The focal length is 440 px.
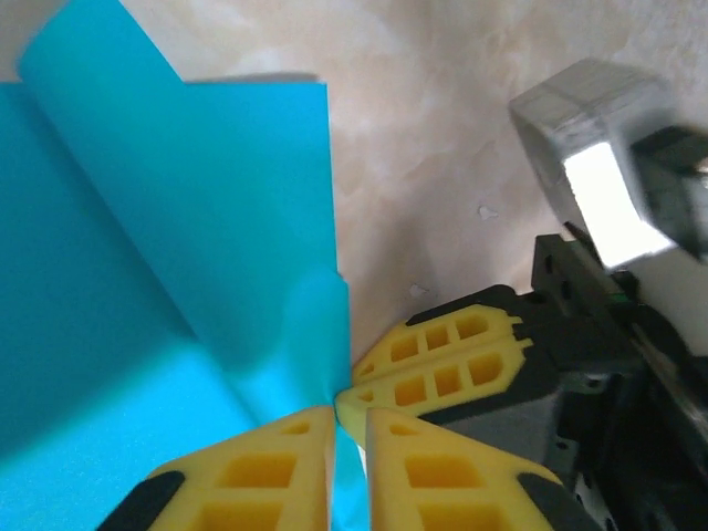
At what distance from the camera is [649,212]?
0.288ft

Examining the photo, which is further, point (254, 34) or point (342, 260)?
point (342, 260)

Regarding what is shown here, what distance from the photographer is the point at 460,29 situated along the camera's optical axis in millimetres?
157

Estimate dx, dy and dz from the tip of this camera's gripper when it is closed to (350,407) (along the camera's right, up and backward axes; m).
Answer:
(0.000, -0.009, -0.043)

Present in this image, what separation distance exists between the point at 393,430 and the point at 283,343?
2.09 inches

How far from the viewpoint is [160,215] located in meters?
0.097

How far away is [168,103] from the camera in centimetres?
9.3

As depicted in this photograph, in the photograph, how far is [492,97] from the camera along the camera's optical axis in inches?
7.02

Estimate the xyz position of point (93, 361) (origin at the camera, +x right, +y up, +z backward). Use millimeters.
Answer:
(-56, -20, -96)

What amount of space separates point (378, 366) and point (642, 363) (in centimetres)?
7.5

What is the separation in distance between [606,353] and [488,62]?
0.121m

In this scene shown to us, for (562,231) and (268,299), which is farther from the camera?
(562,231)

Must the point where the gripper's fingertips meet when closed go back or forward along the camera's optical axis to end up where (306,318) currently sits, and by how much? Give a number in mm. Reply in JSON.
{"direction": "forward", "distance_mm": 37}

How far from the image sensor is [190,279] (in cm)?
10.4

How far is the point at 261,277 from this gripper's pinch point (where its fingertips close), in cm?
4.6

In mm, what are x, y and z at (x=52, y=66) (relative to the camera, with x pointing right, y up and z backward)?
(-54, 37, -78)

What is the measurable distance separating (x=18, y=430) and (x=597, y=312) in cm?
14.6

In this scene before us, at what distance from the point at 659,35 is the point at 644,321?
0.277 m

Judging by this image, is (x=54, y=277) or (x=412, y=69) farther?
(x=412, y=69)

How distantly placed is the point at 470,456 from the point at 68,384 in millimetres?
84

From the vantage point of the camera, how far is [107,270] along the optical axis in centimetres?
9.4

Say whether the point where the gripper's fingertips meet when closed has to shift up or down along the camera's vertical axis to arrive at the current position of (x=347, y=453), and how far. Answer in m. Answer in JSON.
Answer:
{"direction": "down", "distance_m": 0.030}

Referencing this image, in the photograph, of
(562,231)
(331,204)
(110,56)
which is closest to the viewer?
(110,56)

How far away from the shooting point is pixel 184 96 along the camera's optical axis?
0.095 m

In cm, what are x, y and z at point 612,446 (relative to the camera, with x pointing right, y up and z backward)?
(7.4, -4.9, -11.9)

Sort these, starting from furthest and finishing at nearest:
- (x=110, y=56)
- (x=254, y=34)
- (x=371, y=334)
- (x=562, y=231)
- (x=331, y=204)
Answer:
(x=562, y=231) > (x=371, y=334) > (x=331, y=204) > (x=254, y=34) > (x=110, y=56)

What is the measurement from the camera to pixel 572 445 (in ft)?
0.400
